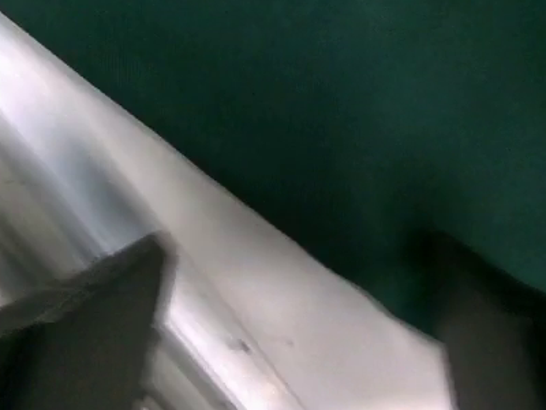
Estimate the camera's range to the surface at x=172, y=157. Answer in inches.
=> Estimated at 6 in.
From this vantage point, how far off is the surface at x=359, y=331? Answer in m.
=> 0.16 m, roughly.
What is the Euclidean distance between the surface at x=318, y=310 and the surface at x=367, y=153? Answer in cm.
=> Roughly 5 cm.
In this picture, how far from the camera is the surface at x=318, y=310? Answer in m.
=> The depth is 0.16 m.
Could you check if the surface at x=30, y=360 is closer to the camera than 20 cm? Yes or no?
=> Yes
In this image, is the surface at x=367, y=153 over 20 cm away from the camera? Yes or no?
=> No
